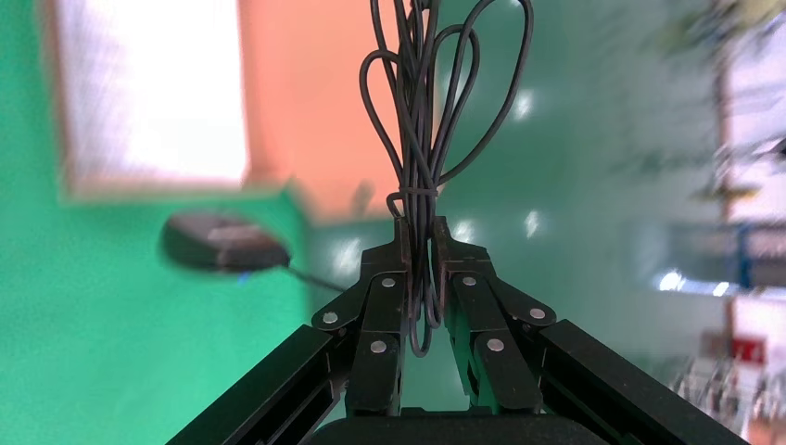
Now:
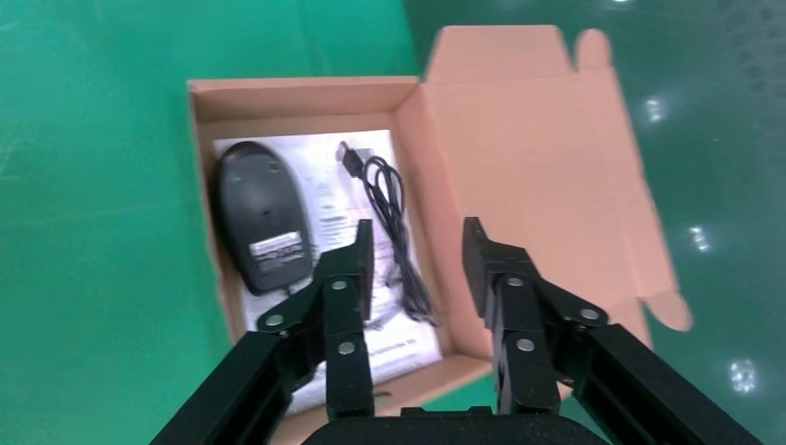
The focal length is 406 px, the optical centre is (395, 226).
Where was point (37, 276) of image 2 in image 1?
out of view
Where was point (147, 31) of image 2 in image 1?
out of view
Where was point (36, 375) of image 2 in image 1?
out of view
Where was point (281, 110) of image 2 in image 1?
out of view
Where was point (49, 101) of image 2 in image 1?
out of view
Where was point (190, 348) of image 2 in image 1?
[29, 120]
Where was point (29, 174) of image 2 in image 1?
out of view
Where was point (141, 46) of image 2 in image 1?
out of view
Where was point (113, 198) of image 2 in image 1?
out of view
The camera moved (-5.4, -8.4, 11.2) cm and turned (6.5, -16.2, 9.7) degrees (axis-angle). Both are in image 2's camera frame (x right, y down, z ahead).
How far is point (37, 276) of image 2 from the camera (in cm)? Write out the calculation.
Same point in image 1: out of view, so can't triangulate
Estimated depth ≈ 24.6 cm
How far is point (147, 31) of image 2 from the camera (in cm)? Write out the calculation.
Same point in image 1: out of view, so can't triangulate
Estimated depth ≈ 30.4 cm
